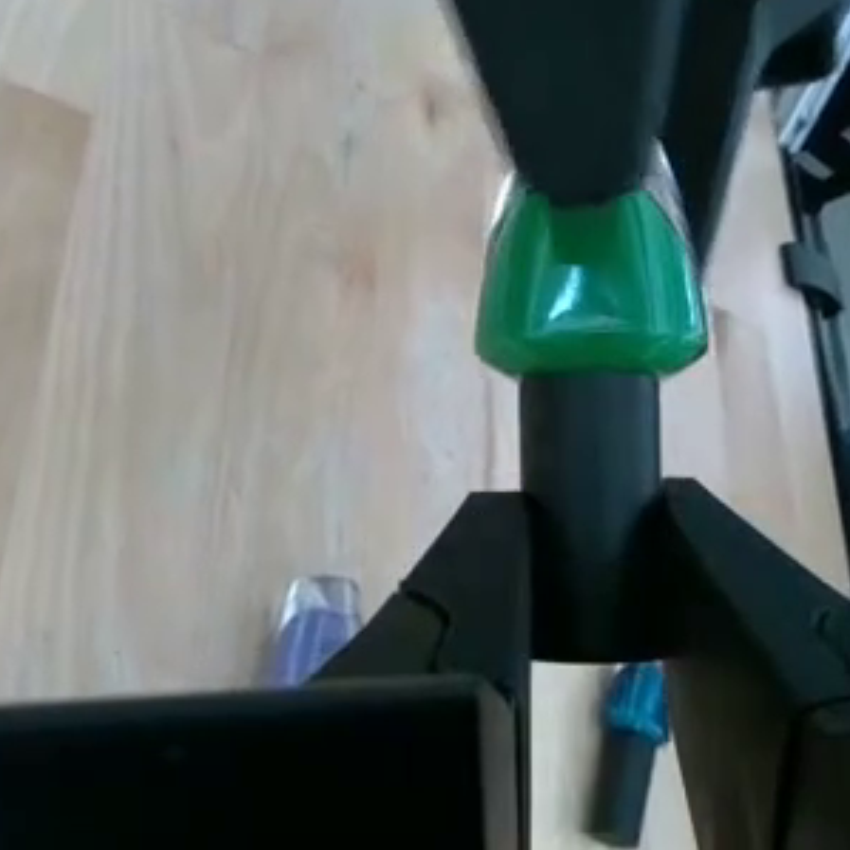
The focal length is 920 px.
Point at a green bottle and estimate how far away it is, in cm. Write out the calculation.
Location: (587, 285)
Endpoints: (487, 261), (692, 261)
Size in pixels = 692 − 487 = 205 px
Actual size ≈ 2.3 cm
Depth = focal length × actual size / size in pixels = 920 × 2.3 / 205 = 10.3 cm
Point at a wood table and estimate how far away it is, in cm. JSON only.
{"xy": [21, 319], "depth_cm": 21.6}
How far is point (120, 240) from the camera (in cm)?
23.9
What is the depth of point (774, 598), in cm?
7.4
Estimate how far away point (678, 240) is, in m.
0.104
